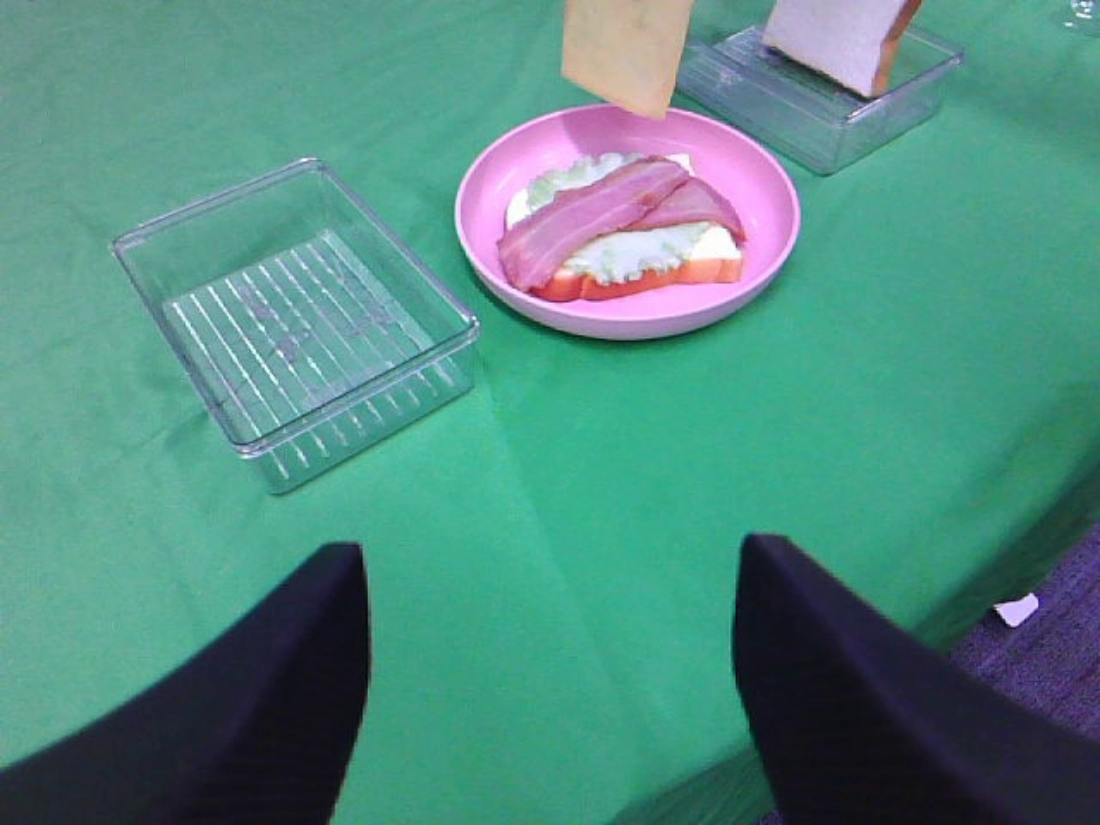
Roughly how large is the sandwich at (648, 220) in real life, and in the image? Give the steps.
Real span ~ 14.5 cm
Edges: (499, 241), (732, 209)
Span in pixels = sqrt((732 - 499)**2 + (241 - 209)**2) = 235 px
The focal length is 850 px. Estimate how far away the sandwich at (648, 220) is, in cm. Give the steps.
Distance from the camera = focal length * real span / span in pixels = 850 * 14.5 / 235 = 52.4 cm
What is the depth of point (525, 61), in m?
0.699
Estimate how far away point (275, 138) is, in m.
0.635
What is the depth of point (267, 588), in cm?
39.6
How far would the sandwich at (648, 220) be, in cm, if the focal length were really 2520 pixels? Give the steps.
Distance from the camera = focal length * real span / span in pixels = 2520 * 14.5 / 235 = 155.5 cm
